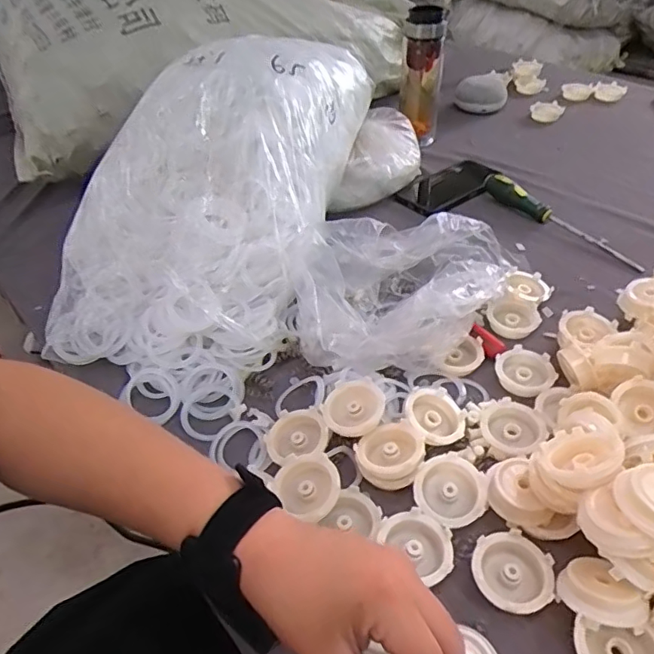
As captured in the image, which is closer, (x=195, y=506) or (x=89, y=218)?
(x=195, y=506)

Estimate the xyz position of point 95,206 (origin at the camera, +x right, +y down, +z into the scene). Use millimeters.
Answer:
(-244, -127, 561)

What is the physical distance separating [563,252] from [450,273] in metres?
0.226

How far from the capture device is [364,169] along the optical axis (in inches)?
28.26

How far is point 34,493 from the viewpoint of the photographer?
0.302 m

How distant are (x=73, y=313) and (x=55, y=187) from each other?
0.318 m

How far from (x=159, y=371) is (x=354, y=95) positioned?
45.2cm

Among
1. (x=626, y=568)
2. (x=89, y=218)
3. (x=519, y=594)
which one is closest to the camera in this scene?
(x=626, y=568)

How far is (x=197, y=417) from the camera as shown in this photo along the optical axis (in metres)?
0.497

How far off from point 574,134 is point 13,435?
96.8 cm

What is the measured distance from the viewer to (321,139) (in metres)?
0.633

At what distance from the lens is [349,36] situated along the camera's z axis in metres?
0.914

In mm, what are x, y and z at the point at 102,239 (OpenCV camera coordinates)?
(-237, -93, 563)

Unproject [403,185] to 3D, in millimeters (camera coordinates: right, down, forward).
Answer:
(111, -204, 769)

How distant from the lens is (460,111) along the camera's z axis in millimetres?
1019

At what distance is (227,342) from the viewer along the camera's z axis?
523 mm

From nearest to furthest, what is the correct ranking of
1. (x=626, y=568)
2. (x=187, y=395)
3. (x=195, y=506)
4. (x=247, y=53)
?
(x=195, y=506), (x=626, y=568), (x=187, y=395), (x=247, y=53)

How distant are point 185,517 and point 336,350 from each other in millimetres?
239

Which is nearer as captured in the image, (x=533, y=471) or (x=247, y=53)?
(x=533, y=471)

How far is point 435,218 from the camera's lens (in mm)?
556

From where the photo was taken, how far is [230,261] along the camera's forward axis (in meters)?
0.541

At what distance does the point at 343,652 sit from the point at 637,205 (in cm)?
76.9
